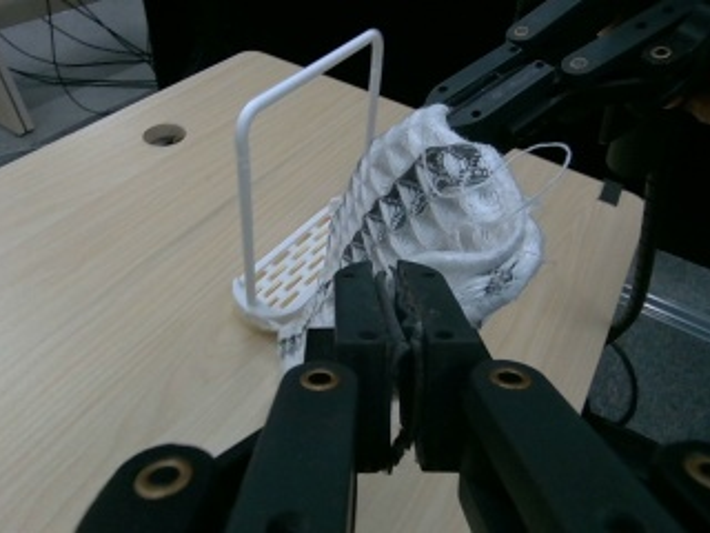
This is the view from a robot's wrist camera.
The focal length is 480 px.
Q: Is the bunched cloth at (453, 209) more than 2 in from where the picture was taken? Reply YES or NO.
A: YES
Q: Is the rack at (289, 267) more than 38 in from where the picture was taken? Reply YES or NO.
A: NO
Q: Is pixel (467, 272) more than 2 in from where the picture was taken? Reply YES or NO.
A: YES
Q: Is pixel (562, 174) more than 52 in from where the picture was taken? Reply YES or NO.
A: NO
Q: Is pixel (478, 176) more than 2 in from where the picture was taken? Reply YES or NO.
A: YES
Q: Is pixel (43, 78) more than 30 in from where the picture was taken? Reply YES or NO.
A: YES
